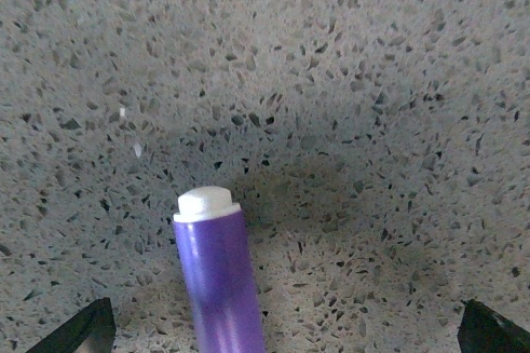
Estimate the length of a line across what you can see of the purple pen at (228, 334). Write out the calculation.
True size: about 1.5 cm
Edges: (198, 340), (262, 329)
Size in the image = sqrt((262 - 198)^2 + (340 - 329)^2) = 65 px
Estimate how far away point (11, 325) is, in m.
0.104
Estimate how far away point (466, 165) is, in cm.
10.1
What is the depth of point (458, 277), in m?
0.105
